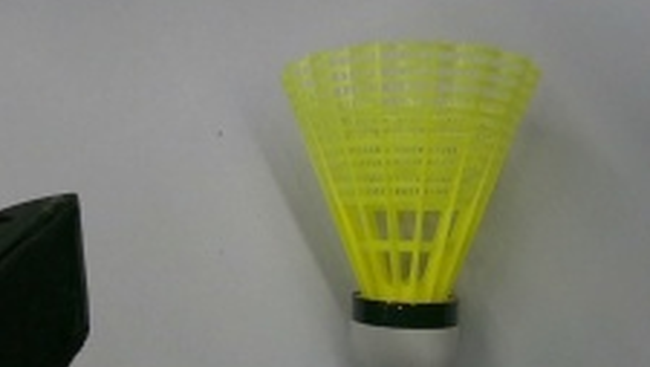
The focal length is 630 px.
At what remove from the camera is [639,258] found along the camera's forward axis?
0.165m

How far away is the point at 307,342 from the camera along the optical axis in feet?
0.551

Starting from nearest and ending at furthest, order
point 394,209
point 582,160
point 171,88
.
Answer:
point 394,209 < point 582,160 < point 171,88

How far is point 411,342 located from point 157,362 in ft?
0.231

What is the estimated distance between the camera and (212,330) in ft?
0.566

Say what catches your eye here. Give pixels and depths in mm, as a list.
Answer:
- yellow shuttlecock (408, 203): 151 mm

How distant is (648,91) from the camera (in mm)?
181

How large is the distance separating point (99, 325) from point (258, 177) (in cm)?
6.1

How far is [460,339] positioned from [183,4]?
141mm

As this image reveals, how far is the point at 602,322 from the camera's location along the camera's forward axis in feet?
0.525

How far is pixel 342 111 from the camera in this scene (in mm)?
156

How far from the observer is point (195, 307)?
0.176 metres

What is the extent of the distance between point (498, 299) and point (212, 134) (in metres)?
0.097

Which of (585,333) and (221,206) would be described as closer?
(585,333)

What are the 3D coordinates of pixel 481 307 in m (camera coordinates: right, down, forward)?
(0.041, 0.033, 0.165)

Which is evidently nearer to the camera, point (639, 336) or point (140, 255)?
point (639, 336)

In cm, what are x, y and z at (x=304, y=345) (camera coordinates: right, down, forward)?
(-0.5, 4.3, 16.8)

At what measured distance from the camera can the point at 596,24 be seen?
0.191 meters
